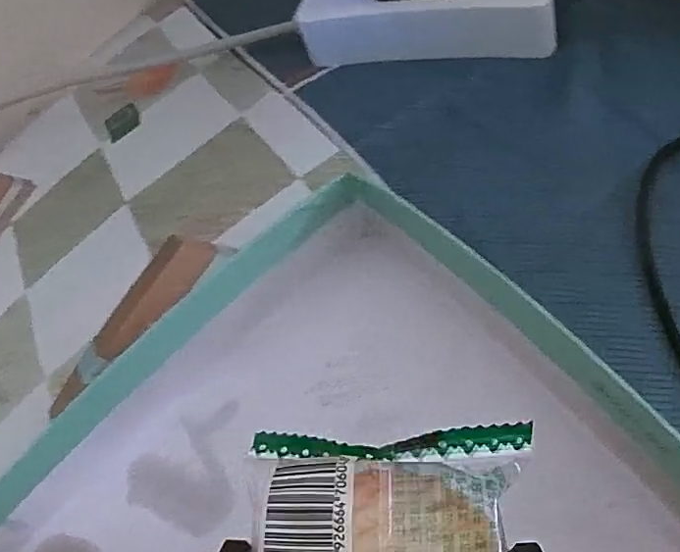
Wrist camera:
Question: Who is nearer to the camera, point (345,104) or point (662,326)? Answer in a sentence.
Answer: Point (662,326) is closer.

Question: closer to camera: point (279,55) or point (452,199)? Answer in a sentence.
Answer: Point (452,199) is the nearer one.

Question: Does point (518,320) appear closer to the camera than point (221,78) in this picture? True or false?
Answer: True

Question: I want to know how far point (56,248) is from the camera. Answer in a sentence.
Answer: I'd say 27.4 centimeters.

